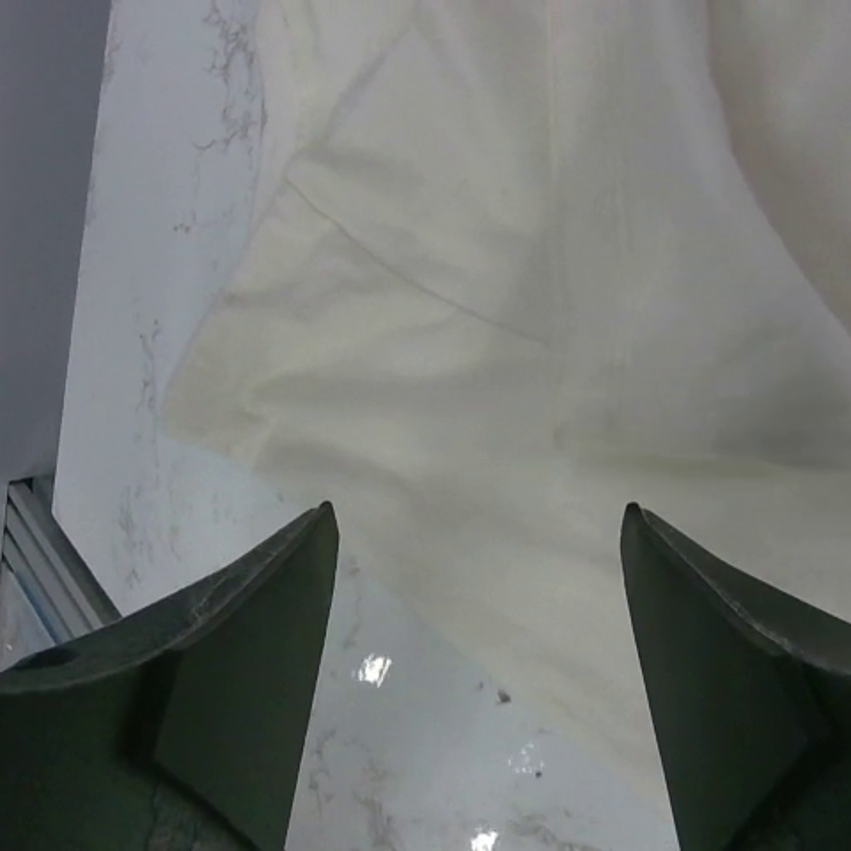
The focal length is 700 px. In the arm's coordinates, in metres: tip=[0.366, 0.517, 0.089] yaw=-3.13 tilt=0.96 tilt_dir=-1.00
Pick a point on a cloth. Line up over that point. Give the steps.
Cloth: pixel (688, 257)
Where the gripper would land: (615, 480)
Error right in the picture ≈ 0.023 m
Error up in the picture ≈ 0.061 m
Picture right, in the arm's axes = (cos(yaw), sin(yaw)) = (cos(-3.13), sin(-3.13)) = (-1.000, -0.012)
Picture up, in the arm's axes = (-sin(yaw), cos(yaw)) = (0.012, -1.000)
Move = error right × picture right + error up × picture up = 0.023 × (-1.000, -0.012) + 0.061 × (0.012, -1.000) = (-0.022, -0.061) m
New position = tip + move = (0.366, 0.517) + (-0.022, -0.061) = (0.344, 0.456) m
Length of the move = √((-0.022)² + (-0.061)²) = 0.065 m
Lined up to begin with (within 0.02 m)? 0.065 ≥ 0.02, so no
